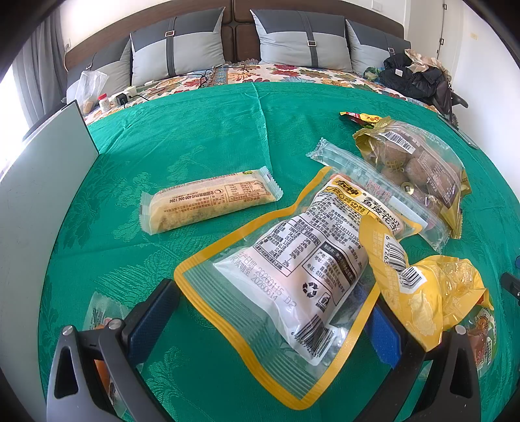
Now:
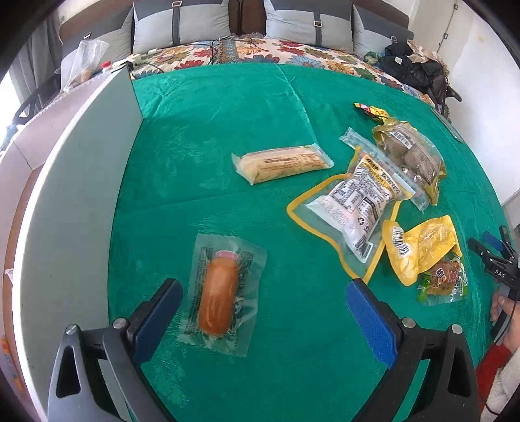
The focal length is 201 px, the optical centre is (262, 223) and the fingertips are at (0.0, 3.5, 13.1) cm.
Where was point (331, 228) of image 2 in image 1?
[249, 304]
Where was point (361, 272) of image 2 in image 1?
[305, 385]
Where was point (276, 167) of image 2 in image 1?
[185, 208]
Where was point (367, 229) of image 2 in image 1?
[325, 304]
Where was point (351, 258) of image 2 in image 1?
[286, 360]
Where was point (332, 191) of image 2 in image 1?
[260, 238]
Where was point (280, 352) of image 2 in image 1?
out of view
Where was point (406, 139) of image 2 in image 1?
[405, 141]
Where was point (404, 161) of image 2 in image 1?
[407, 176]
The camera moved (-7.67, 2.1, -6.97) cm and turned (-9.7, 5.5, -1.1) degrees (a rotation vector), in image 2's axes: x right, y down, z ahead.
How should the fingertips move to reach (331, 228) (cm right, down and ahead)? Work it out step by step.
Same point in image 1: (249, 304)
Lens distortion: small
Corrected for the turn = (249, 304) rotated by (9.7, -5.5, 1.1) degrees = (229, 267)
Disparity in x = 229 - 331 = -102 px
Pixels from centre = 229 - 262 = -33 px
Depth = (focal length * move right - pixels from centre * move ahead) / disparity = (201 * (-7.67) - (-33) * (-6.97)) / (-102) = (-1541.67 - 230.01) / (-102) = -1771.68 / (-102) = 17.4 cm
Right of the camera ~ 6.3 cm
Down from the camera ~ 0.5 cm
From the fingertips = (right, down, depth) - fingertips = (6.3, 0.5, 17.4) - (0.0, 3.5, 13.1) = (6.3, -3.0, 4.3) cm
Would the fingertips close on that exact spot? no
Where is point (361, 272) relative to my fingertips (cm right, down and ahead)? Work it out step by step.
Same point in image 1: (305, 385)
Lens distortion: too large to triangulate
Estimated depth ~ 15.4 cm
Right of the camera ~ 8.6 cm
Down from the camera ~ 4.3 cm
From the fingertips = (right, down, depth) - fingertips = (8.6, 4.3, 15.4) - (0.0, 3.5, 13.1) = (8.6, 0.8, 2.3) cm
Would the fingertips close on that exact spot? no
